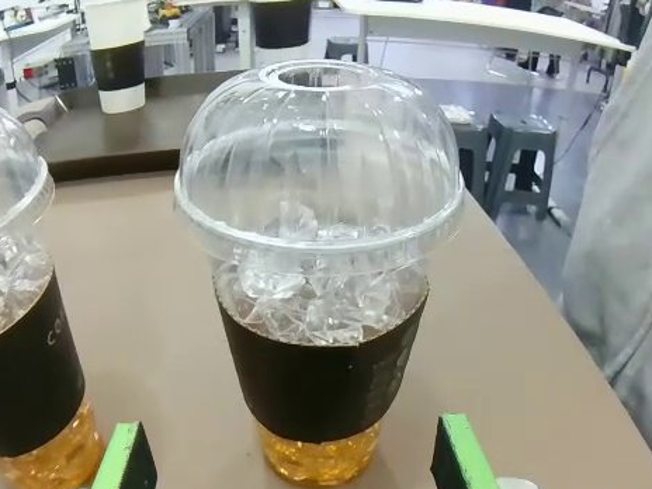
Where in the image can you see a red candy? I'd need a view that shows the red candy, and this one doesn't.
